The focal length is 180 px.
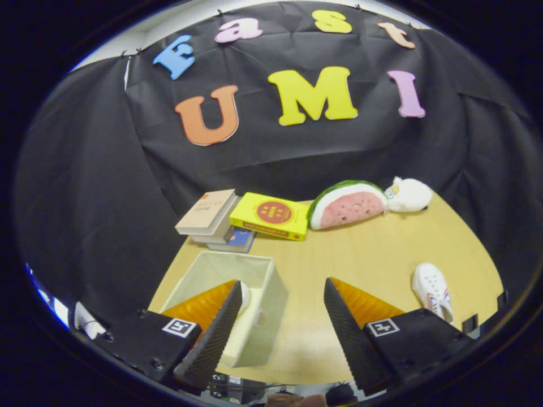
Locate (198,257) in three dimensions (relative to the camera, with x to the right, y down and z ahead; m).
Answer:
(-0.175, 0.145, 0.393)

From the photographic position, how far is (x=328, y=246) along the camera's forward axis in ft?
1.812

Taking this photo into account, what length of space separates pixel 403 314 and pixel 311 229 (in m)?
0.592

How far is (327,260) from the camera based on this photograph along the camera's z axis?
50.0 centimetres

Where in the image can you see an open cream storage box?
(257, 294)

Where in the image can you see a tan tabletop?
[370, 254]

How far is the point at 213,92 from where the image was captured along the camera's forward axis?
2.244 ft

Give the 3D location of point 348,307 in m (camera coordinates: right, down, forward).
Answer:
(0.048, 0.076, 0.090)

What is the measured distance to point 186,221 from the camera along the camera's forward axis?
63.6cm

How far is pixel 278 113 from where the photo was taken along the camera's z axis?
71.7cm

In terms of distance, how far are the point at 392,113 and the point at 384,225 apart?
2.016ft

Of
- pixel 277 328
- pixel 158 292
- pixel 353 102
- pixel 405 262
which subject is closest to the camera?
pixel 277 328

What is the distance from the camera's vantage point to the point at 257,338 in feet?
0.788

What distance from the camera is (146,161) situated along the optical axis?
0.835m

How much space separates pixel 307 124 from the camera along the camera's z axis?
28.63 inches

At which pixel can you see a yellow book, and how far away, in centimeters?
[271, 216], 62.4 centimeters

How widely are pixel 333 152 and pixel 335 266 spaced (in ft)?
1.888

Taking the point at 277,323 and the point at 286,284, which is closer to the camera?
the point at 277,323

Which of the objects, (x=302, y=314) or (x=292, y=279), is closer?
(x=302, y=314)

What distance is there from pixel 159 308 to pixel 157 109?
1.068 m
